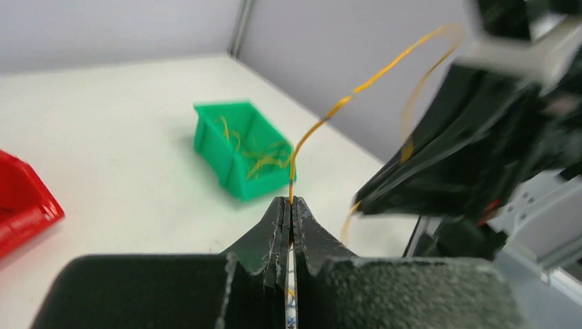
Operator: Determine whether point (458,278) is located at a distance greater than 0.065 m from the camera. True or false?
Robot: false
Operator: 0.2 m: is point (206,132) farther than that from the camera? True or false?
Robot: true
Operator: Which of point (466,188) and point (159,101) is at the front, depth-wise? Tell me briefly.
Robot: Point (466,188), it seems.
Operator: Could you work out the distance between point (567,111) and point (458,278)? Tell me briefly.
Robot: Estimated: 0.201 m.
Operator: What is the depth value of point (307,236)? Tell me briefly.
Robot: Its depth is about 0.090 m.
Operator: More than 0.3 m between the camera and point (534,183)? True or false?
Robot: true
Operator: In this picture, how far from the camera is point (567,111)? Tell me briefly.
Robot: It's 0.170 m away.
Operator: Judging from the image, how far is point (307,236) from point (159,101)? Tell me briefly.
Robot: They're about 0.604 m apart.
